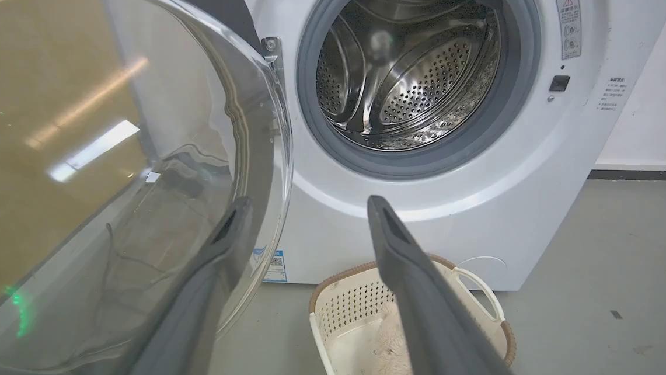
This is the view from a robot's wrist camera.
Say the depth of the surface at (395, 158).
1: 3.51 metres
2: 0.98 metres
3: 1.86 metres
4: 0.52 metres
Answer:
4
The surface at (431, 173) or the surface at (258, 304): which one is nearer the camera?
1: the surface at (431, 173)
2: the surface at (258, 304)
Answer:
1
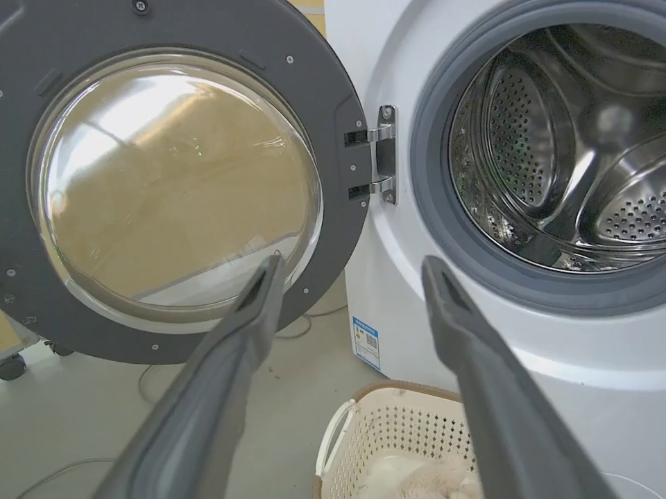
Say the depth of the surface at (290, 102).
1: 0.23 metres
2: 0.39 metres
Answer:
2
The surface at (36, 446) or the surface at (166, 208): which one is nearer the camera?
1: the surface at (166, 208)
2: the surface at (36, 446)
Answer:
1
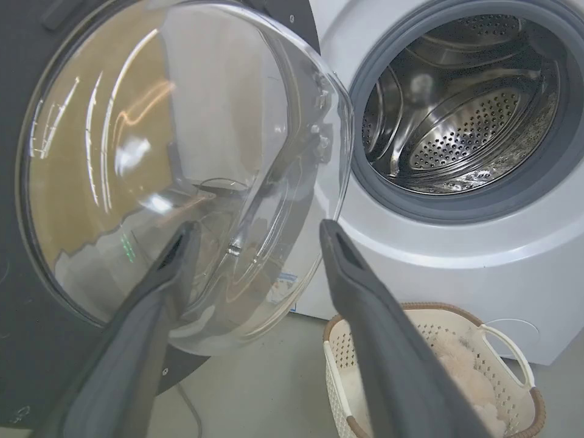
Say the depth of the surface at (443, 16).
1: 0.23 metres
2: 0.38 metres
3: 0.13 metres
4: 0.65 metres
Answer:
2
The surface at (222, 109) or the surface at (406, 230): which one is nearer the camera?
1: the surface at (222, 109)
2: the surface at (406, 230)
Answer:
1
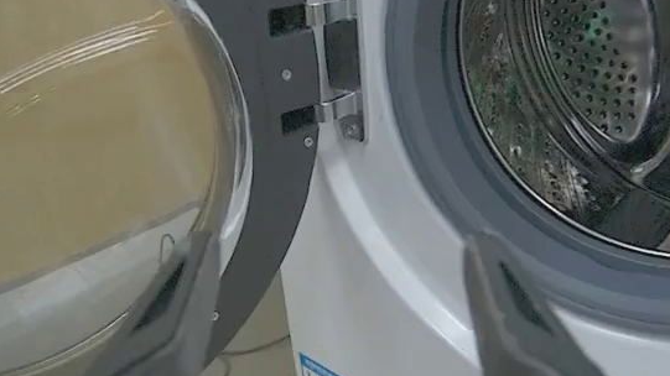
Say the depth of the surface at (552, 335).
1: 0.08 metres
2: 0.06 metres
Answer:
1
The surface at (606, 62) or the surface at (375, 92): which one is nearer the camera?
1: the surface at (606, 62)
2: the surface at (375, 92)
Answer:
2
